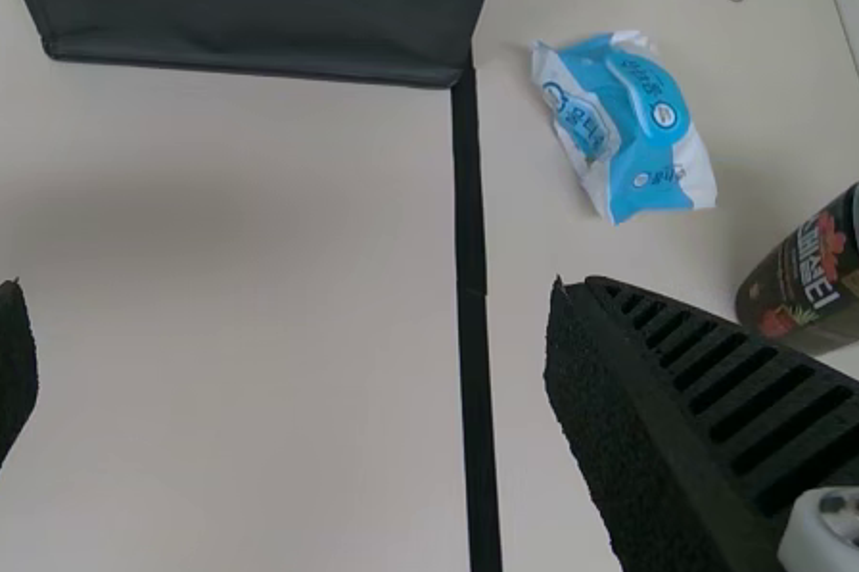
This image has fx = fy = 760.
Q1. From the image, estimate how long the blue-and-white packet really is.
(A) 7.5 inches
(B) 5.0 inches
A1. (B) 5.0 inches

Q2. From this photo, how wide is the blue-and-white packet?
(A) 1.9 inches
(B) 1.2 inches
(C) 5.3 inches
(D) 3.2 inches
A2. (D) 3.2 inches

